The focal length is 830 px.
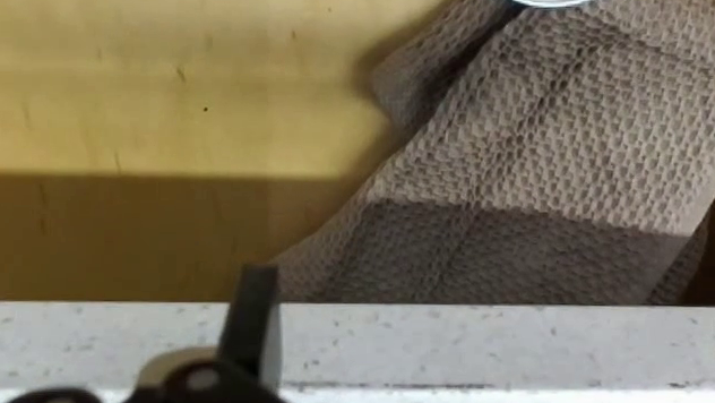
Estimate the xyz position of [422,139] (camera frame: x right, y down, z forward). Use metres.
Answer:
(0.024, -0.023, 0.314)

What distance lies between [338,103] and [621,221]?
120 millimetres

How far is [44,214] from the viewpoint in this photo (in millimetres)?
360

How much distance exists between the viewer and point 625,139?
297mm

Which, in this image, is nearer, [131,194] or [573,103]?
[573,103]

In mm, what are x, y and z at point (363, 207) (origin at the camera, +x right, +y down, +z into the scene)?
(2, 3, 330)

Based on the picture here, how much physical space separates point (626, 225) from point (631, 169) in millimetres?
21

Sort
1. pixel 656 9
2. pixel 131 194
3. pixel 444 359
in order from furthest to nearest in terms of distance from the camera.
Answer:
1. pixel 131 194
2. pixel 656 9
3. pixel 444 359

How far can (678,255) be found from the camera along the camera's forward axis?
0.31 metres

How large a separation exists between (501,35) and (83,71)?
0.535 feet

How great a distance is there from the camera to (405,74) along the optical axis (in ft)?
1.05

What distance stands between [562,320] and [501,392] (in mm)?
34

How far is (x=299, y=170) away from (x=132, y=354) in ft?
0.51

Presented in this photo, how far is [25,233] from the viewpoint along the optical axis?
36.5 centimetres

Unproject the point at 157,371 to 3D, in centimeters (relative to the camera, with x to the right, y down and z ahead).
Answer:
(-2.9, 2.5, 12.1)

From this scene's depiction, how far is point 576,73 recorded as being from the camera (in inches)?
11.45

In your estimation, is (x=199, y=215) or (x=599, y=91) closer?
(x=599, y=91)

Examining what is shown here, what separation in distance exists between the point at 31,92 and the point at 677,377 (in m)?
0.26

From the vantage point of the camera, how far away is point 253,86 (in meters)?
0.33

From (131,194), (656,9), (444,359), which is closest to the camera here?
(444,359)

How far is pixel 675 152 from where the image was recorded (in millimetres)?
296

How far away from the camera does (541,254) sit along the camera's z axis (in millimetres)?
317

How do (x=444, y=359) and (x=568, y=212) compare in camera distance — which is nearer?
(x=444, y=359)
